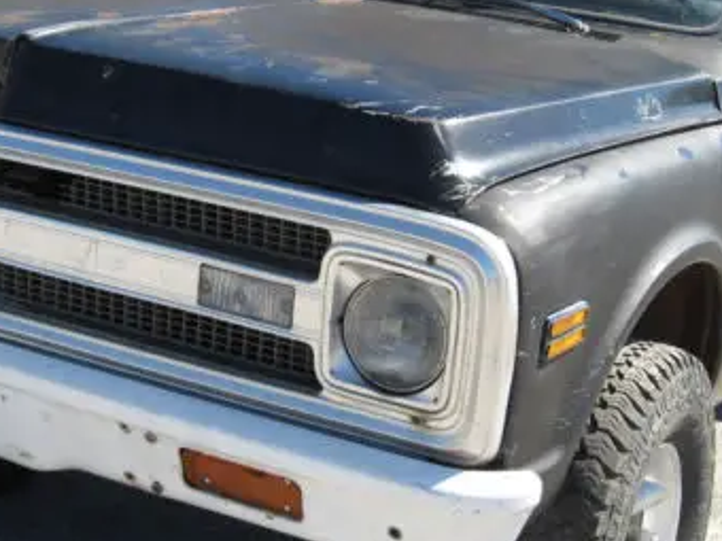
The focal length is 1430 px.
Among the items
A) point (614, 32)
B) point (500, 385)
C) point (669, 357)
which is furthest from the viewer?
point (614, 32)

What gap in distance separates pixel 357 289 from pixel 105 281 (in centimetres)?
51

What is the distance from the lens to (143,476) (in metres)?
2.52

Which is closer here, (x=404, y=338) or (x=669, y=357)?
(x=404, y=338)

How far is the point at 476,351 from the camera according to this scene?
2.25m

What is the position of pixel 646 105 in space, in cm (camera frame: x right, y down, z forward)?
(58, -34, 294)

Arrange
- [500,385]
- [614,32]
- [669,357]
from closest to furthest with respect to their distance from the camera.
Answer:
[500,385], [669,357], [614,32]

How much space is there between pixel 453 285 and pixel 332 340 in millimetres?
244

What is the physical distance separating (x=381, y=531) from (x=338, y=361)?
0.93ft

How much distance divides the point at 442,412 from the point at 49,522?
1.95 metres

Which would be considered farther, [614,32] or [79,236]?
[614,32]

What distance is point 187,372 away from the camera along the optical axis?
2.49m

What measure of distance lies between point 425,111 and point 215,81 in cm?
39

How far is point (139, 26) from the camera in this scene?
115 inches

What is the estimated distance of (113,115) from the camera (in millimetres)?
2558

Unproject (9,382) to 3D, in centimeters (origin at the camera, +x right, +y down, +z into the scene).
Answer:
(-64, 20, 257)

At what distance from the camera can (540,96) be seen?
267 cm

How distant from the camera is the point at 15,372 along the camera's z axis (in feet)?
8.43

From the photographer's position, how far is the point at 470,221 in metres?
2.26

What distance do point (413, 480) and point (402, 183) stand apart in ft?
1.56

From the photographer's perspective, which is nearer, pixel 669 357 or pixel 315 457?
pixel 315 457

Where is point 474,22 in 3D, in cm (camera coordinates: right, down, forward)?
(27, -60, 346)

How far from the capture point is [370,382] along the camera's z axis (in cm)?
235
